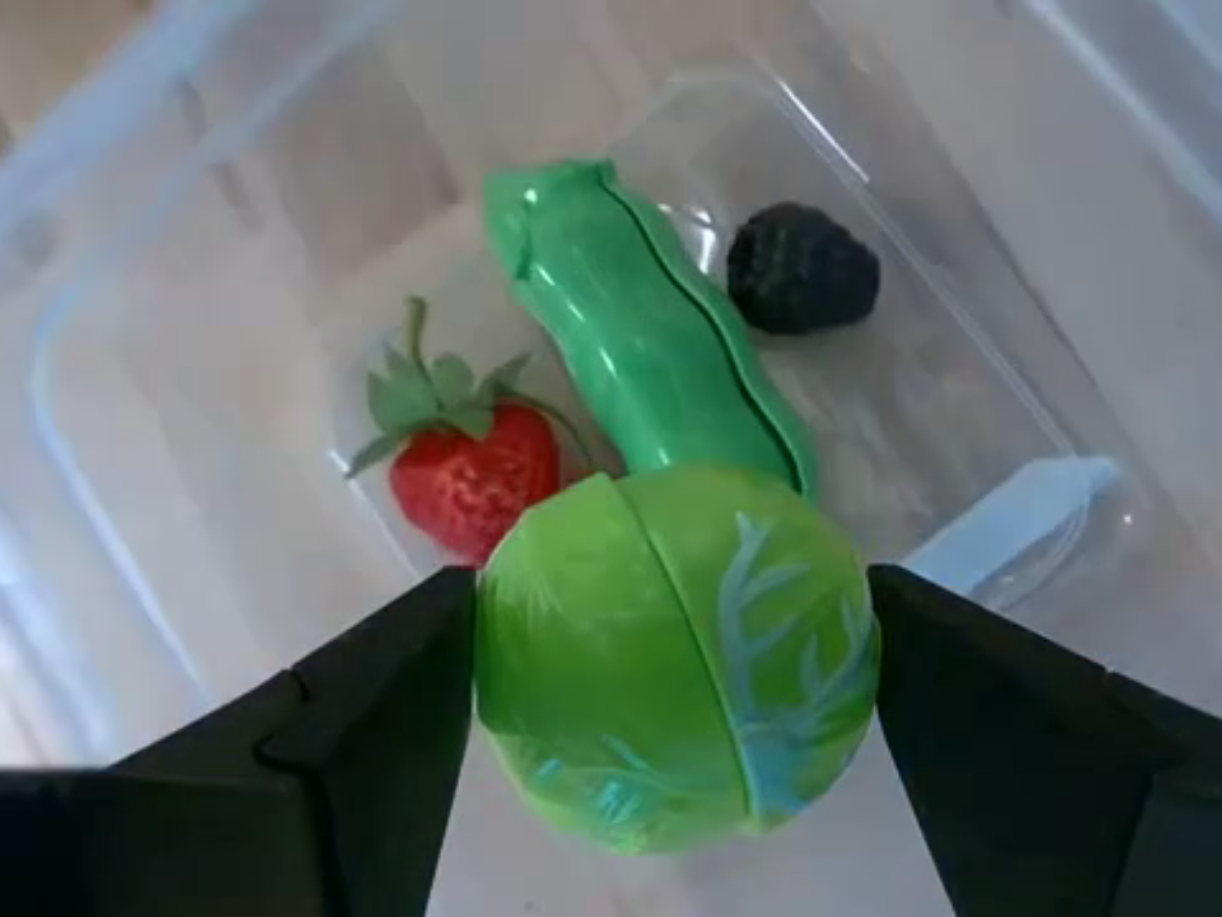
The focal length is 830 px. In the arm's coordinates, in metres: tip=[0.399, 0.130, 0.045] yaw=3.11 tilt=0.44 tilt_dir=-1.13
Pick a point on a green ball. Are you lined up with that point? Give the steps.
Green ball: at (678, 655)
Going straight down, the gripper lands at: (688, 609)
Error right in the picture ~ 0.002 m
Error up in the picture ~ -0.003 m
Picture right, in the arm's axes = (cos(yaw), sin(yaw)) = (cos(3.11), sin(3.11)) = (-1.000, 0.032)
Picture up, in the arm's axes = (-sin(yaw), cos(yaw)) = (-0.032, -1.000)
Move = error right * picture right + error up * picture up = 0.002 * (-1.000, 0.032) + (-0.003) * (-0.032, -1.000) = (-0.002, 0.003) m
Target = tip + move = (0.399, 0.130) + (-0.002, 0.003) = (0.397, 0.133) m
Length of the move = sqrt((-0.002)**2 + 0.003**2) = 0.004 m
Lined up (within 0.02 m)? 0.004 < 0.02, so yes
